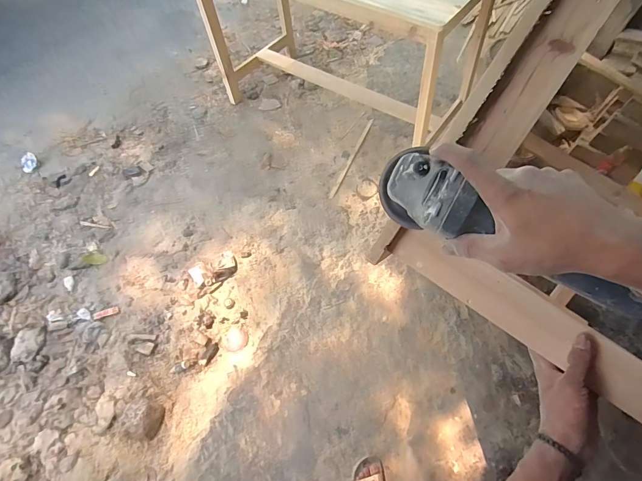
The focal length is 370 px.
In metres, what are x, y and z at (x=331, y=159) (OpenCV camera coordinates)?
(0.059, -0.406, 1.865)

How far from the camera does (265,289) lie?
1.538m

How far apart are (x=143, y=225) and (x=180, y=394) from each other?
0.788m

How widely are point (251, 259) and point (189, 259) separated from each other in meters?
0.270

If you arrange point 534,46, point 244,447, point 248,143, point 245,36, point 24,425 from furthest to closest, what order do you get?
point 245,36 > point 248,143 > point 24,425 > point 244,447 > point 534,46

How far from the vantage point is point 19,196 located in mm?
1914

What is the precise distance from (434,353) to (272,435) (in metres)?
0.636

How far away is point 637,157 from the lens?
1.447 meters

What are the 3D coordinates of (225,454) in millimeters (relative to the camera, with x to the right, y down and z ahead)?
(-304, 694, 1238)

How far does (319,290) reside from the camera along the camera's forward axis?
1.485 metres

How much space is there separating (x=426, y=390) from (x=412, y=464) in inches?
9.42

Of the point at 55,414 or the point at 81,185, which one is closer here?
the point at 55,414

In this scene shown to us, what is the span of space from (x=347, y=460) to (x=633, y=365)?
1.052 meters

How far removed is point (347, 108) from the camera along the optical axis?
2.091 meters

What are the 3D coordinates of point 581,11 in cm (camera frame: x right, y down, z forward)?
(29.1, -25.7, 38.6)

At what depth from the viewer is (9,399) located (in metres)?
1.459

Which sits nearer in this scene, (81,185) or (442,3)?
(442,3)

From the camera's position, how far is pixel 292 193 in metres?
1.780

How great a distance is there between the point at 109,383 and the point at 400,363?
1082 mm

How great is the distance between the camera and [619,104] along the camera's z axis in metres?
1.543

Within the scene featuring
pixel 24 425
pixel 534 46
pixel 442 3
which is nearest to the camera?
pixel 534 46

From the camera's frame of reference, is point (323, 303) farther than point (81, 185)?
No

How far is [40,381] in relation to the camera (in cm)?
148.7
